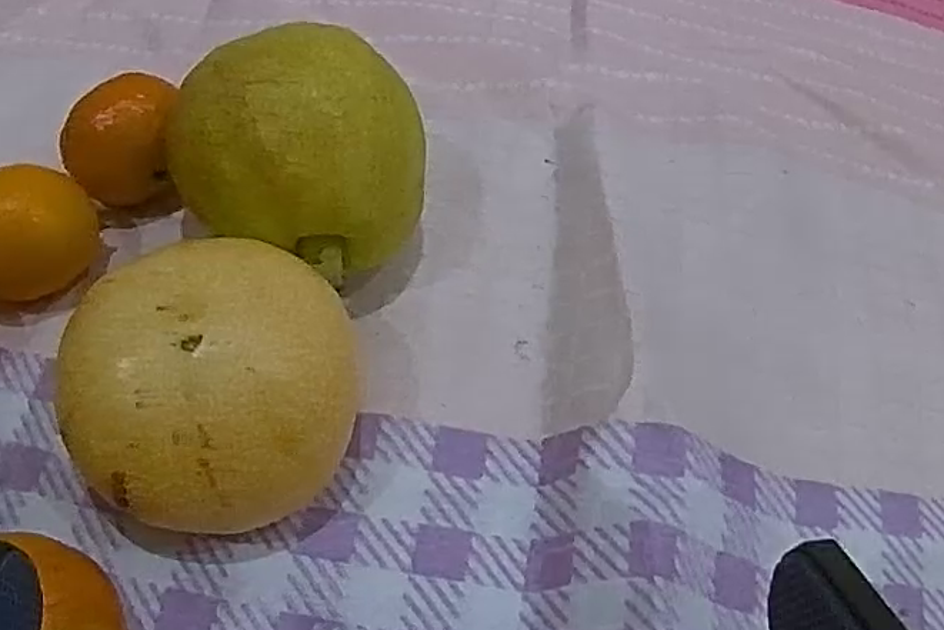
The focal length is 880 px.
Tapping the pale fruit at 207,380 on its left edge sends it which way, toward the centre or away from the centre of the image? toward the centre
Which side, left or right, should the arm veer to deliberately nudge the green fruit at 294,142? left
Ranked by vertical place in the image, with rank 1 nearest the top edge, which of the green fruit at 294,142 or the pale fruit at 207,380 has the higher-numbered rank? the pale fruit
